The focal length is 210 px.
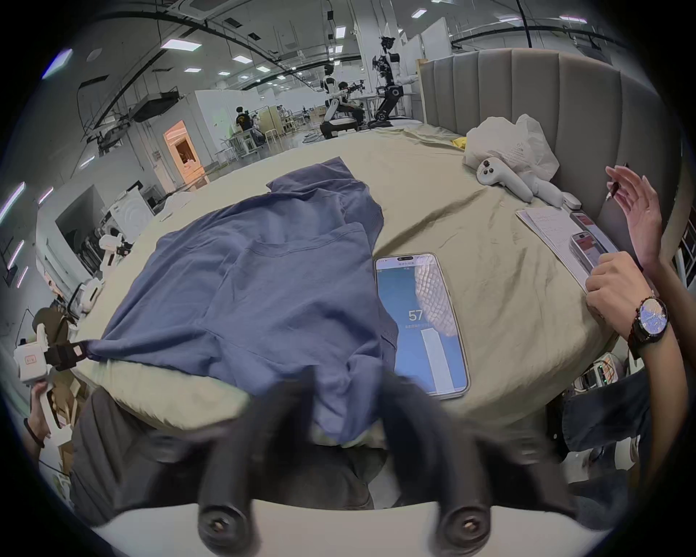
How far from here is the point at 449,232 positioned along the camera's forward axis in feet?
0.824

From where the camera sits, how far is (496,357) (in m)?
0.140

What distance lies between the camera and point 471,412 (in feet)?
0.410

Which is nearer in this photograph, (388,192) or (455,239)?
(455,239)

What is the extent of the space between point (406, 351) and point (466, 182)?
14.14 inches

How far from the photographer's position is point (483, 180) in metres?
0.329

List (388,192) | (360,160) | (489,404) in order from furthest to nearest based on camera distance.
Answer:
1. (360,160)
2. (388,192)
3. (489,404)

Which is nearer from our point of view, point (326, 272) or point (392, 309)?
point (392, 309)

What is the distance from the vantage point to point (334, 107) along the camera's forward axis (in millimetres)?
3026

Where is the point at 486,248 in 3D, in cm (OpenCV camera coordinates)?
(17.7, -3.9, 22.2)

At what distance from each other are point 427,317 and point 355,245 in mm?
119

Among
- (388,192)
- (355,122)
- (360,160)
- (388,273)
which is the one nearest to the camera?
(388,273)

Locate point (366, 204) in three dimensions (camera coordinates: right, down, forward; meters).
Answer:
(0.029, -0.115, 0.304)

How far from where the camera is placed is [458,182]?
341mm

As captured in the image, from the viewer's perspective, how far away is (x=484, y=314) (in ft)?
0.556

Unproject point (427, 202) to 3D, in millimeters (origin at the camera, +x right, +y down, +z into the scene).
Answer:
(130, -124, 306)

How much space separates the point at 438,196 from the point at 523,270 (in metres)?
0.191

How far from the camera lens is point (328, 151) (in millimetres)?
664

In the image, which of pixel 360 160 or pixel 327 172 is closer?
pixel 327 172

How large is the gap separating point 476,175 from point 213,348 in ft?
1.754

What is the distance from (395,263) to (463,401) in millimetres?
157

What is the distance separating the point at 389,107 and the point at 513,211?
8.591ft

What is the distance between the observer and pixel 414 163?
434 millimetres
